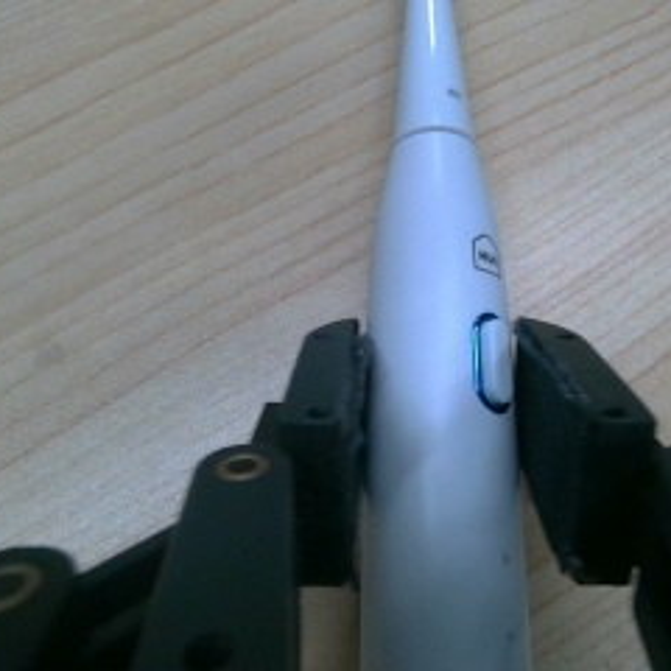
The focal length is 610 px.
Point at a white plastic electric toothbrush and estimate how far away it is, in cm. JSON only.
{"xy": [440, 420], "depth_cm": 8.4}
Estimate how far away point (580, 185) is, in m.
0.126
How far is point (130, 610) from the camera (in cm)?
6.4
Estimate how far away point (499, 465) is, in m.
0.084
